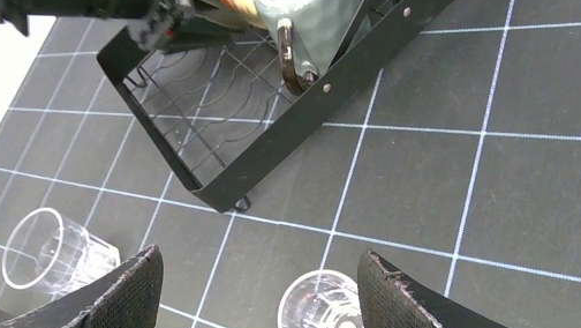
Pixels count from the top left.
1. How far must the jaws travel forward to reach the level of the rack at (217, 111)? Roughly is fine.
34 centimeters
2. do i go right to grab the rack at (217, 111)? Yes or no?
no
